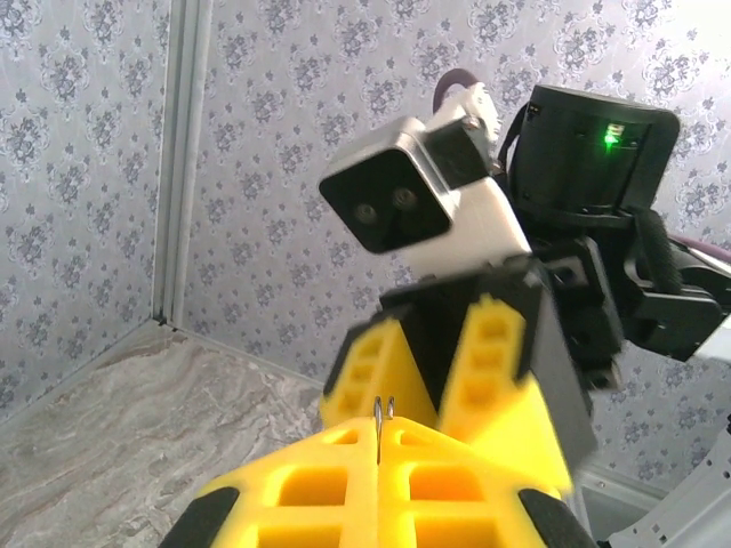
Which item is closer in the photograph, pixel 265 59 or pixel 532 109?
pixel 532 109

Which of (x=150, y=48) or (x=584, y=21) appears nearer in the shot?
(x=584, y=21)

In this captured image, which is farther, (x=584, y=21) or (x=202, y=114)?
(x=202, y=114)

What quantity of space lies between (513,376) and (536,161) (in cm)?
12.9

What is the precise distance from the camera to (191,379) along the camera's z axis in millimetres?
729

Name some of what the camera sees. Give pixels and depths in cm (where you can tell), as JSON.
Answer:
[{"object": "metal corner post", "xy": [183, 160], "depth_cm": 74.1}, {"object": "grey metal keyring", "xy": [378, 413]}]

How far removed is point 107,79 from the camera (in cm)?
56.8

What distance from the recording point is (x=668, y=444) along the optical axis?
0.758m

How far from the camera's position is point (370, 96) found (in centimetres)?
65.0

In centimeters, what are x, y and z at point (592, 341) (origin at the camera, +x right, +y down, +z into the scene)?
(8.1, 2.5, 16.4)

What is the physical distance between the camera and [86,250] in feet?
2.084

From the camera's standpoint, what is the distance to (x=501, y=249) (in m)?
0.182

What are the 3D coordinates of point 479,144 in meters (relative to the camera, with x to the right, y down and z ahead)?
(0.036, -0.044, 0.150)

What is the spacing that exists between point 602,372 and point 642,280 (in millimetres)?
79

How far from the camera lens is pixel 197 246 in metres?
0.820

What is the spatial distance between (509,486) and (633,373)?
2.576 ft

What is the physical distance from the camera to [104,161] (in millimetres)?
611

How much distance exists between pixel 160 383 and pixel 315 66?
1.773ft
